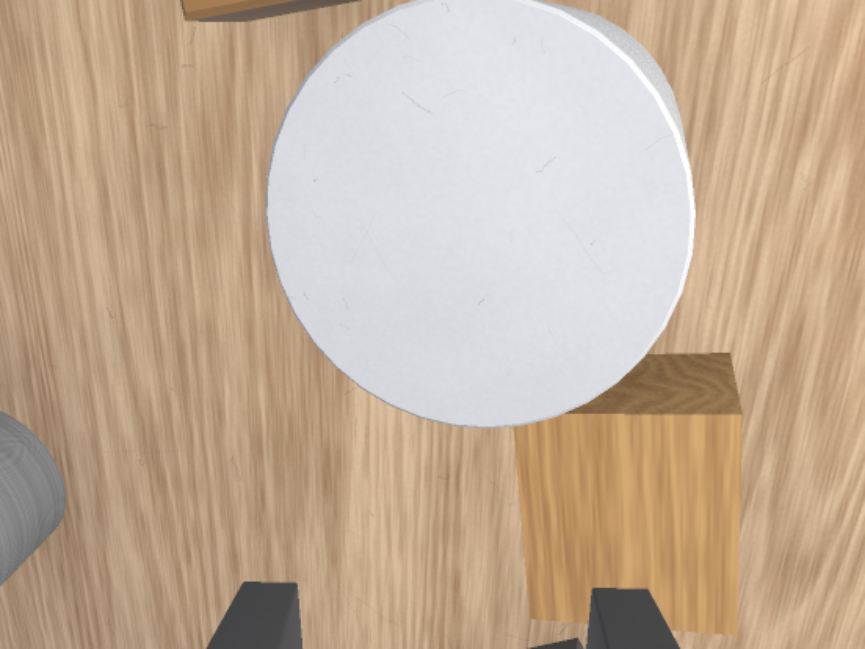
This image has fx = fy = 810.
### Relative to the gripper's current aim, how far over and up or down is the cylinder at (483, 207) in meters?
Right 0.004 metres; up 0.055 metres

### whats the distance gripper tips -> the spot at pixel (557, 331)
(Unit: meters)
0.045 metres

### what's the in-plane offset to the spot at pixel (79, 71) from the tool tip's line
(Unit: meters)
Left 0.088 metres; up 0.067 metres

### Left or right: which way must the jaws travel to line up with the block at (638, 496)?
Right

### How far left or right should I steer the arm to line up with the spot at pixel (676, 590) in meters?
Right 0.048 metres

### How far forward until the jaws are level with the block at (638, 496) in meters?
0.052 metres

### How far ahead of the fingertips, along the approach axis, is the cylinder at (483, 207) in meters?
0.022 metres

